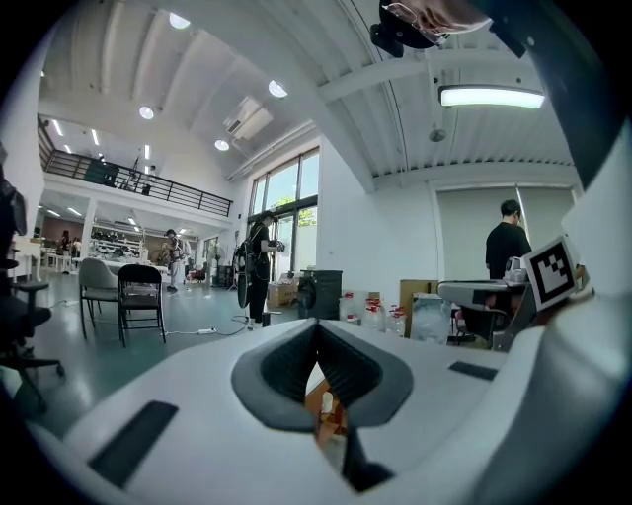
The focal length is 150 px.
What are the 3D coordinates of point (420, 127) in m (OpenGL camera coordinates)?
(1.357, 1.578, -1.359)

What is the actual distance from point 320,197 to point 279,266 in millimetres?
2241

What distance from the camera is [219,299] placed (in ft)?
9.873

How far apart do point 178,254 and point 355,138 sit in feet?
14.776

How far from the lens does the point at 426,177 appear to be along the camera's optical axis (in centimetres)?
211.0

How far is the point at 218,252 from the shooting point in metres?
5.003

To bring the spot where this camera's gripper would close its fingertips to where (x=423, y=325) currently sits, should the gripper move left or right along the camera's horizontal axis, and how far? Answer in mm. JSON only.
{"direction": "right", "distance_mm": 1368}

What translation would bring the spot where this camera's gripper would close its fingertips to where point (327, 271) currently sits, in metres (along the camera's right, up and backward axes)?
(0.174, -0.278, -2.075)

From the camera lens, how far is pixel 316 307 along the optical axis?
2.030 meters

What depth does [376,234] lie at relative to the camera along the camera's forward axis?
2.563 m

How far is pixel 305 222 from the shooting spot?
3981 millimetres

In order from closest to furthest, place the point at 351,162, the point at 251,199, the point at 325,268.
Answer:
the point at 351,162 < the point at 325,268 < the point at 251,199

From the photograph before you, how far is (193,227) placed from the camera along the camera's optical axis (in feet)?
16.811

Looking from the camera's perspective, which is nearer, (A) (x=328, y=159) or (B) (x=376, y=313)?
(B) (x=376, y=313)

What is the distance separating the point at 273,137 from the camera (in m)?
4.288

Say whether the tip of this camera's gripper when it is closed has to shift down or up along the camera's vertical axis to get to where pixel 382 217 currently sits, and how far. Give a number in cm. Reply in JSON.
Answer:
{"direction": "up", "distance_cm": 63.4}

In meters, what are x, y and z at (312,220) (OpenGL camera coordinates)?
(-0.066, 0.764, -3.860)

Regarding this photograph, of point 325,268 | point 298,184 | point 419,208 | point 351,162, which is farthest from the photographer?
point 298,184

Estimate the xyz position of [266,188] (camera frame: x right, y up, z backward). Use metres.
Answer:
(-1.806, 2.246, -5.143)

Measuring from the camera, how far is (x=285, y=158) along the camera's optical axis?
4503 mm

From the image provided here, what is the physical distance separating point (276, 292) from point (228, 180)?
18.115 feet

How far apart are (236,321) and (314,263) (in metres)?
2.167

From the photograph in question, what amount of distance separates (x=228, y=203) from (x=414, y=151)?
6.533m

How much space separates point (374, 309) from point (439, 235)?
5.414 ft

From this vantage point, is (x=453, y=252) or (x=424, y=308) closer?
(x=424, y=308)

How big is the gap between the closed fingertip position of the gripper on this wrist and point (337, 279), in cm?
222.1

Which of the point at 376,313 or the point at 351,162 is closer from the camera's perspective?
the point at 376,313
